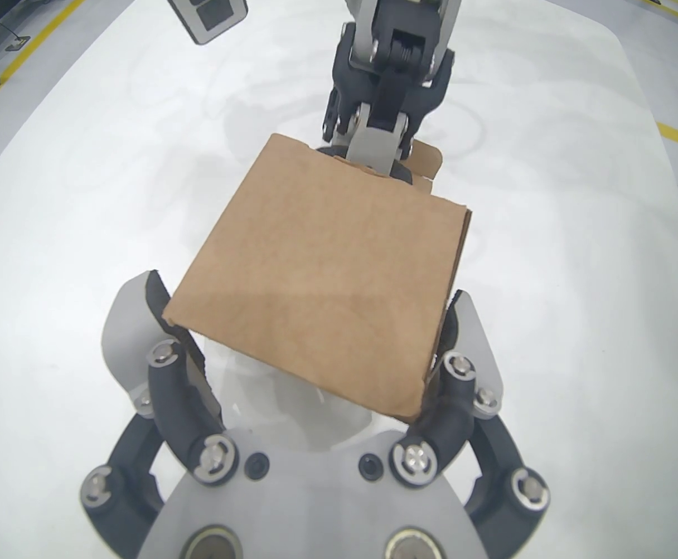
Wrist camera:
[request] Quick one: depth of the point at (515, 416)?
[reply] About 6.2 in
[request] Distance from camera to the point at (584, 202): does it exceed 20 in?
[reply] No
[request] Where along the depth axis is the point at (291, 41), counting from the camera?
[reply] About 9.5 in
